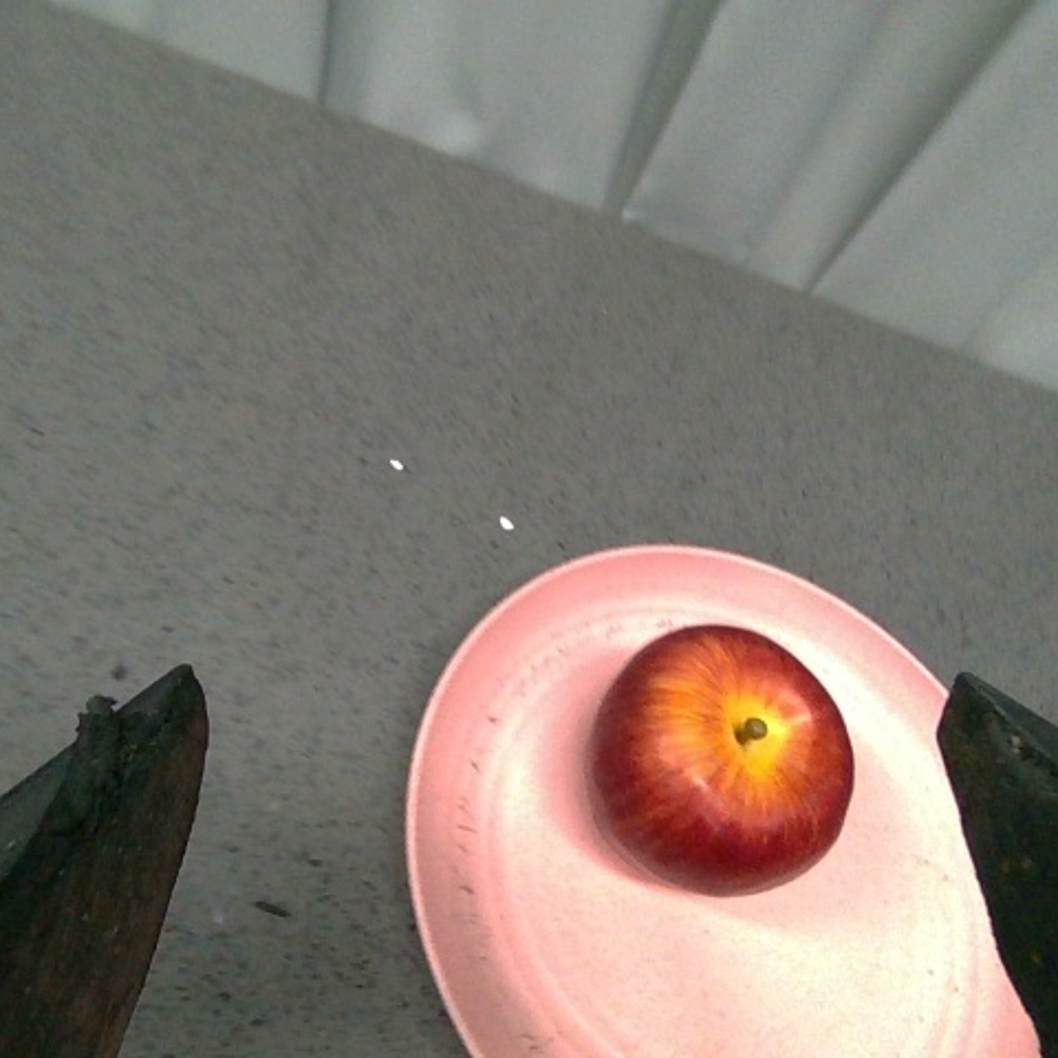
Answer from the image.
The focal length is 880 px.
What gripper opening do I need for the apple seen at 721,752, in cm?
about 7 centimetres
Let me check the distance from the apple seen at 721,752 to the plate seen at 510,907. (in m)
about 0.08 metres
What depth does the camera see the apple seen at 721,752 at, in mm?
about 246 millimetres
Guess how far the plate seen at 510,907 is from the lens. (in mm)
about 272 millimetres
